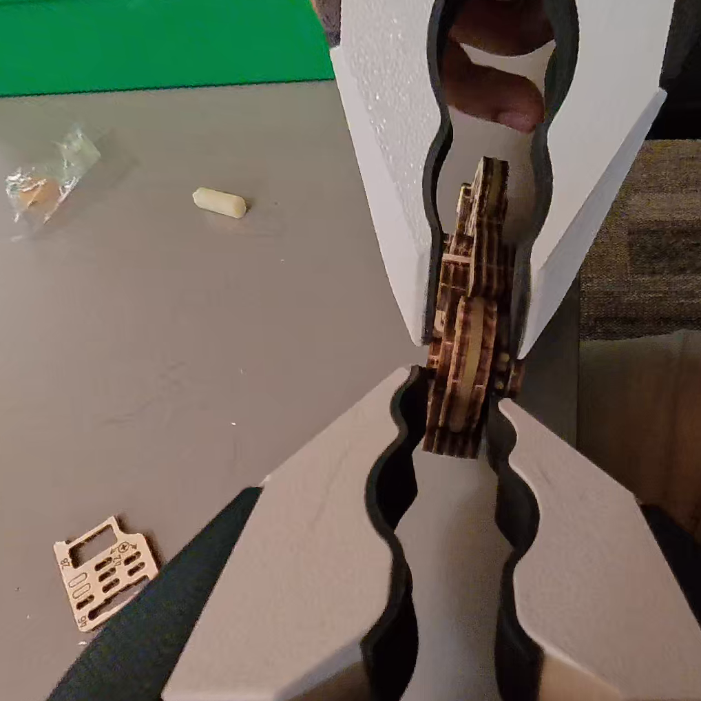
Q: is point (618, 397) closer than 22 inches to the camera
(Y/N)
A: Y
Q: is point (593, 418) closer than 23 inches to the camera
(Y/N)
A: Y
Q: is point (623, 3) closer than 6 inches to the camera
(Y/N)
A: Y
Q: is point (421, 27) closer than 3 inches to the camera
(Y/N)
A: N
Q: is point (268, 338) closer than 6.1 inches to the camera
(Y/N)
A: N
Q: is point (583, 43) closer than 3 inches to the camera
(Y/N)
A: N
Q: Find the depth of point (386, 327).
A: Looks like 9.1 inches.
